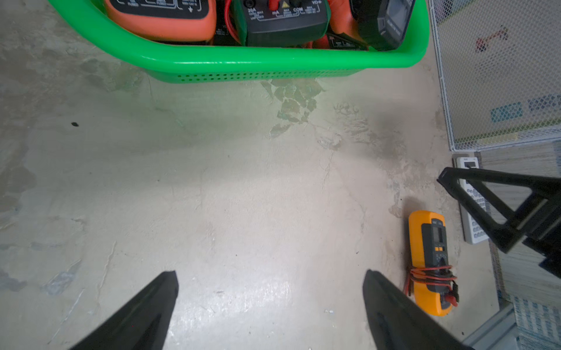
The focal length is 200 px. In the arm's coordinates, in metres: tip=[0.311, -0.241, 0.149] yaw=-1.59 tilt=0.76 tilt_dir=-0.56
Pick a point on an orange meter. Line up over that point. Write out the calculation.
Orange meter: pixel (158, 19)
Going straight down, the gripper lands at: (221, 240)
Offset right in the image ≈ -0.064 m
Offset up in the image ≈ 0.155 m
Image right, in the arm's axes = (cos(yaw), sin(yaw)) = (cos(-1.59), sin(-1.59)) = (-0.019, -1.000)
Image up, in the arm's axes = (-sin(yaw), cos(yaw)) = (1.000, -0.019)
Move = offset right · image right + offset up · image up = -0.064 · (-0.019, -1.000) + 0.155 · (1.000, -0.019) = (0.156, 0.061) m
Target = tip + move = (0.311, -0.241) + (0.156, 0.061) = (0.467, -0.180) m
Distance to move = √(0.156² + 0.061²) = 0.168 m
Lined up before the move (within 0.02 m)? 0.168 ≥ 0.02, so no
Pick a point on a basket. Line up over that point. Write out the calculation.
Basket: pixel (176, 63)
Going straight down, the gripper lands at: (221, 240)
Offset right in the image ≈ -0.050 m
Offset up in the image ≈ 0.117 m
Image right, in the arm's axes = (cos(yaw), sin(yaw)) = (cos(-1.59), sin(-1.59)) = (-0.019, -1.000)
Image up, in the arm's axes = (-sin(yaw), cos(yaw)) = (1.000, -0.019)
Move = offset right · image right + offset up · image up = -0.050 · (-0.019, -1.000) + 0.117 · (1.000, -0.019) = (0.118, 0.048) m
Target = tip + move = (0.311, -0.241) + (0.118, 0.048) = (0.429, -0.193) m
Distance to move = √(0.118² + 0.048²) = 0.127 m
Lined up before the move (within 0.02 m)? 0.127 ≥ 0.02, so no
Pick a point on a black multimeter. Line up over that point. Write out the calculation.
Black multimeter: pixel (382, 17)
Going straight down, the gripper lands at: (221, 240)
Offset right in the image ≈ 0.116 m
Offset up in the image ≈ 0.194 m
Image right, in the arm's axes = (cos(yaw), sin(yaw)) = (cos(-1.59), sin(-1.59)) = (-0.019, -1.000)
Image up, in the arm's axes = (-sin(yaw), cos(yaw)) = (1.000, -0.019)
Move = offset right · image right + offset up · image up = 0.116 · (-0.019, -1.000) + 0.194 · (1.000, -0.019) = (0.192, -0.120) m
Target = tip + move = (0.311, -0.241) + (0.192, -0.120) = (0.503, -0.361) m
Distance to move = √(0.192² + (-0.120)²) = 0.226 m
Lined up before the move (within 0.02 m)? 0.226 ≥ 0.02, so no
